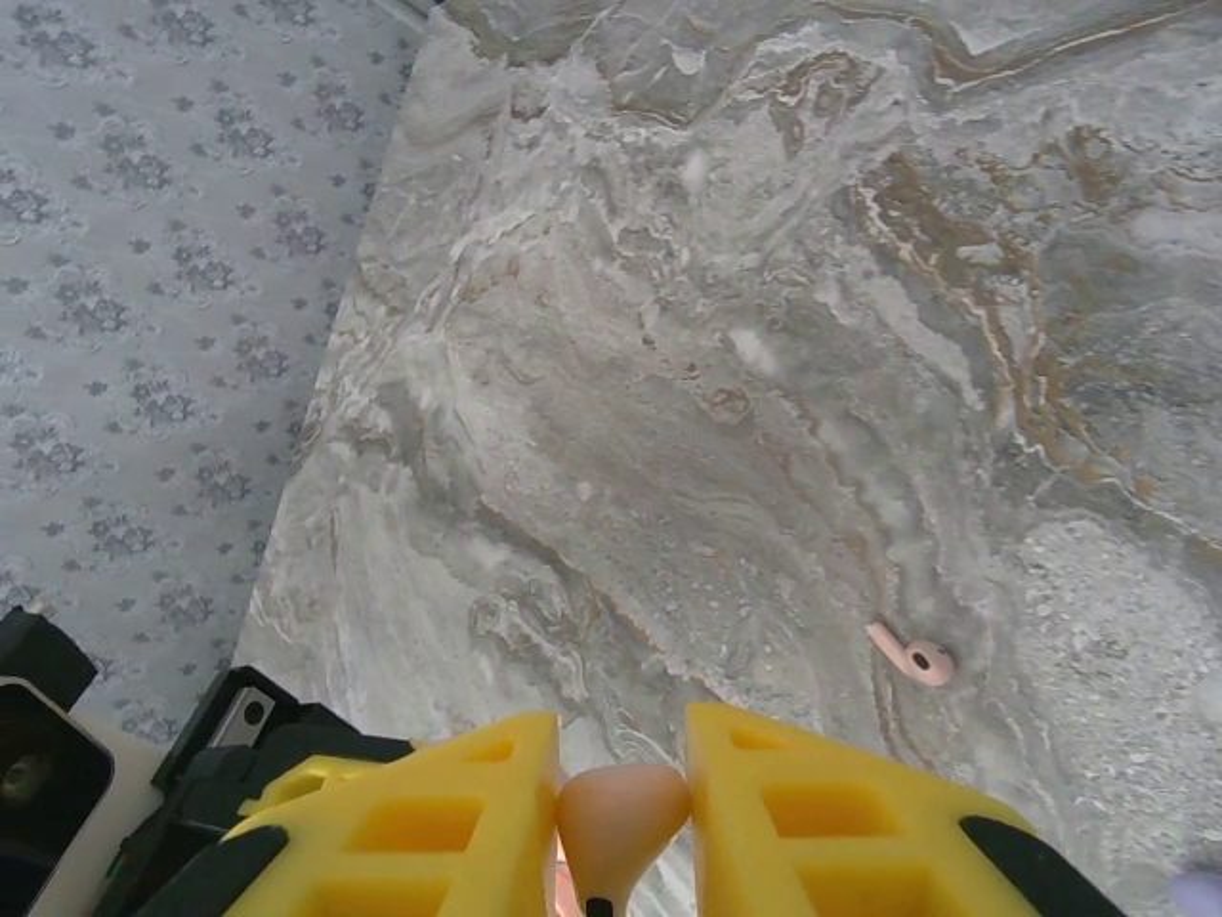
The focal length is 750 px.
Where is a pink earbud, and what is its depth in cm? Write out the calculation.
Pixel: (923, 660)
Edge pixels: (867, 634), (951, 676)
Span in pixels = √((951 − 867)² + (676 − 634)²) = 94 px
Physical span ≈ 3.0 cm
Depth = focal length × physical span ÷ span in pixels = 750 × 3.0 ÷ 94 = 23.9 cm
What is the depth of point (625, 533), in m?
0.359
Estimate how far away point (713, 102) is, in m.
0.378
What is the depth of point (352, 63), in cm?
65.5
